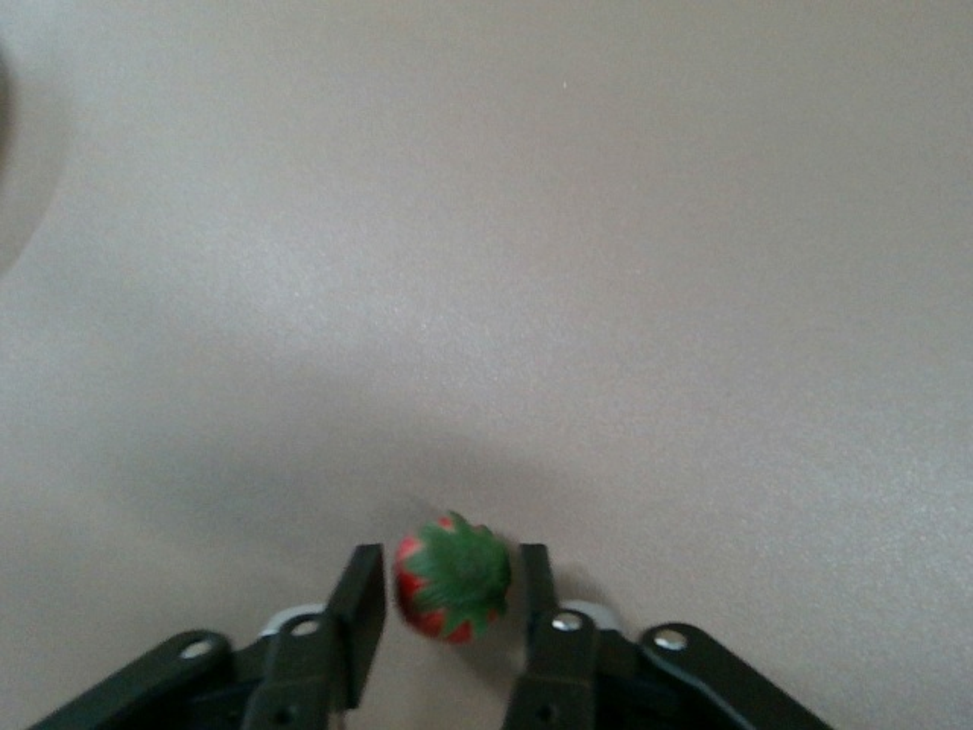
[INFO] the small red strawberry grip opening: 1.2 inches
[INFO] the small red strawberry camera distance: 5.7 inches
